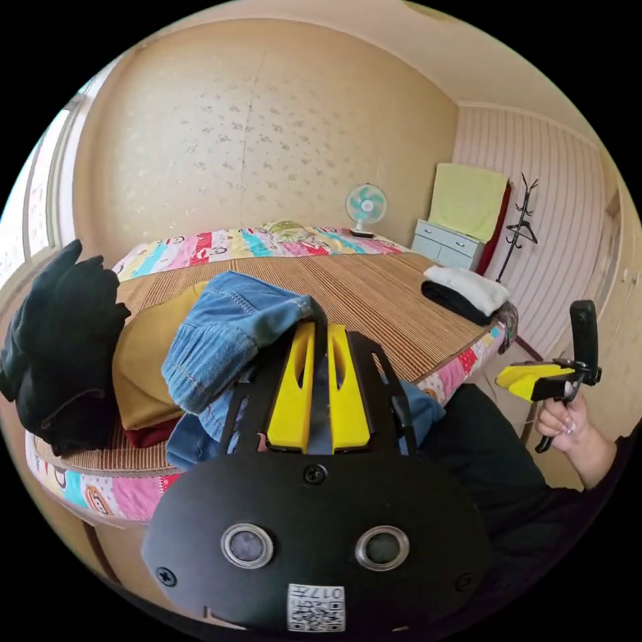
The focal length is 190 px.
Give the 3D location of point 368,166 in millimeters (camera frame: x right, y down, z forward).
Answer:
(471, -1748, 1576)

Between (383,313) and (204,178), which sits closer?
(383,313)

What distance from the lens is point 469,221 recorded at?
5.609ft

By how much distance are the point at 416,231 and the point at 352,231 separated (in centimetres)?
124.6

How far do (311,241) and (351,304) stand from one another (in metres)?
0.927

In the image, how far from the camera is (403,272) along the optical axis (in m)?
1.016

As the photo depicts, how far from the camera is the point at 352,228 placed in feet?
6.111

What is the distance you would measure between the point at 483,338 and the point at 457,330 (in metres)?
0.150

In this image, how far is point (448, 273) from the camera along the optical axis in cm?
80.0

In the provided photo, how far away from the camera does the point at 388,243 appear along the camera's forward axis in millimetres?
1569

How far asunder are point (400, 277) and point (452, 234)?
5.793 ft

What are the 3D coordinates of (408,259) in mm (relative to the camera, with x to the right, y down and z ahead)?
(604, -493, 1240)

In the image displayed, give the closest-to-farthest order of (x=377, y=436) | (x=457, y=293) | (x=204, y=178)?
(x=377, y=436) < (x=457, y=293) < (x=204, y=178)

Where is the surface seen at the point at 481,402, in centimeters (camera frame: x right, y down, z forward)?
(41.4, 19.6, 37.3)

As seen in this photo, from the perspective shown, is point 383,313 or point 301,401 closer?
point 301,401

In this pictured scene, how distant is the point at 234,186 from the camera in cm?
125.0

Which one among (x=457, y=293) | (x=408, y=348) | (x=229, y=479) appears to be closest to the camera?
(x=229, y=479)

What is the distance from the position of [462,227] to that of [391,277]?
6.413ft

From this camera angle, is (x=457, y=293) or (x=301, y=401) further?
(x=457, y=293)

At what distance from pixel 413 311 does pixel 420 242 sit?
222.7cm

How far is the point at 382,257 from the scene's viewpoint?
47.14 inches

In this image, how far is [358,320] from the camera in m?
0.586

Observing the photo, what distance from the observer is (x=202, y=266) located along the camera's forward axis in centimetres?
78.3
